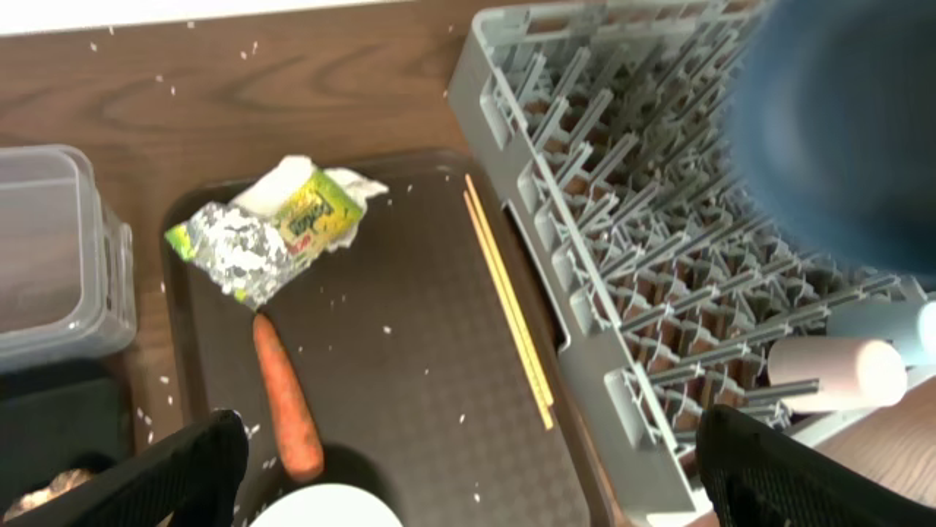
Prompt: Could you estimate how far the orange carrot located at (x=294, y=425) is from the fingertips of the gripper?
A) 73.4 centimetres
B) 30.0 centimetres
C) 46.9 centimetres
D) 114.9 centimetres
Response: B

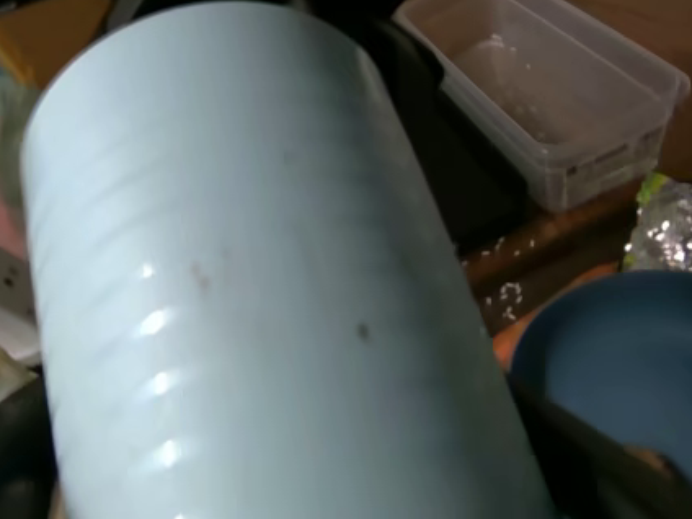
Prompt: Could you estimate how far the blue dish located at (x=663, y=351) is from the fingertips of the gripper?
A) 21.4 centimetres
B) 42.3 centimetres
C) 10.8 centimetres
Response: B

